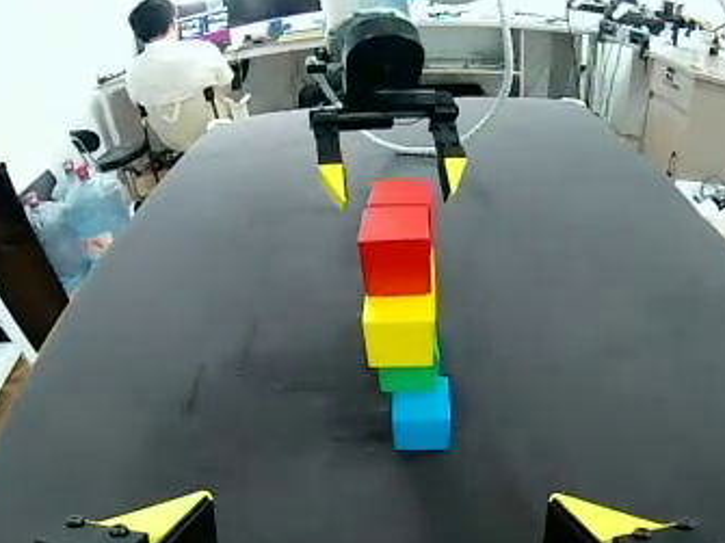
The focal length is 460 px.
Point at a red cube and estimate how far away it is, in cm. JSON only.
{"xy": [392, 236], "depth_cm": 18.9}
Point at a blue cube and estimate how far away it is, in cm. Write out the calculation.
Position in the image: (423, 416)
Edge pixels: (392, 414), (451, 414)
Size in the image = 451 - 392 = 59 px
Real size ≈ 3.0 cm
Distance from the camera = focal length × real size / size in the image = 460 × 3.0 / 59 = 23.4 cm
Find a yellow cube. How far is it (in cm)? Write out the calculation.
Position in the image: (397, 323)
Edge pixels: (364, 329), (433, 329)
Size in the image = 433 - 364 = 69 px
Real size ≈ 3.0 cm
Distance from the camera = focal length × real size / size in the image = 460 × 3.0 / 69 = 20.0 cm
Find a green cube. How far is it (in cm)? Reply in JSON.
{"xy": [397, 379], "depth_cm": 23.0}
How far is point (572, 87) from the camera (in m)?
2.390
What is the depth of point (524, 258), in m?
0.371
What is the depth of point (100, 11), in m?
1.966
